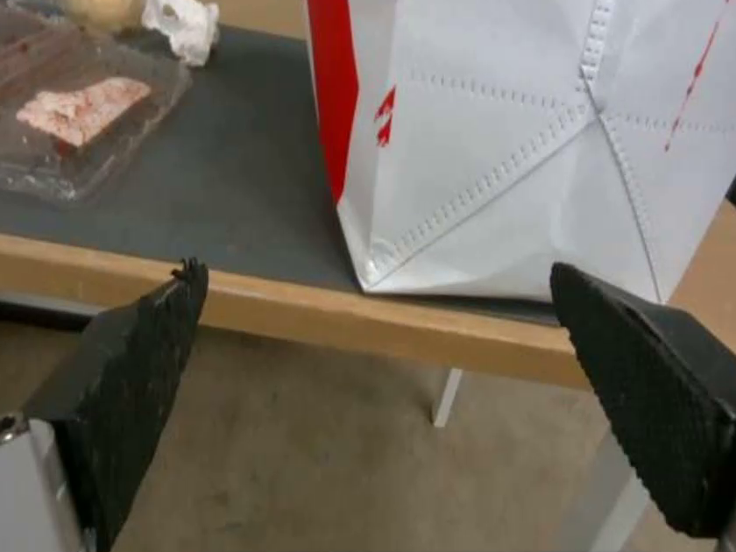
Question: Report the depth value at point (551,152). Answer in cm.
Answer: About 21.5 centimeters.

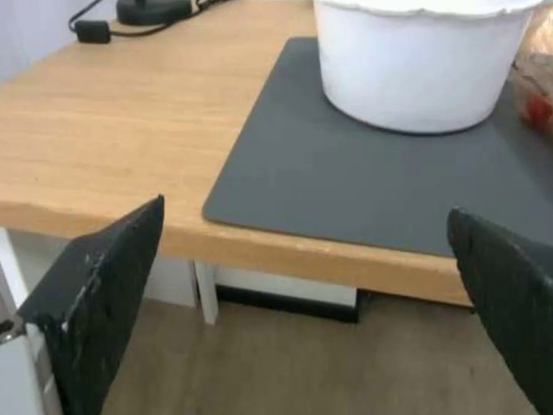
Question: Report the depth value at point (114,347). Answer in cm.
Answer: About 9.5 centimeters.

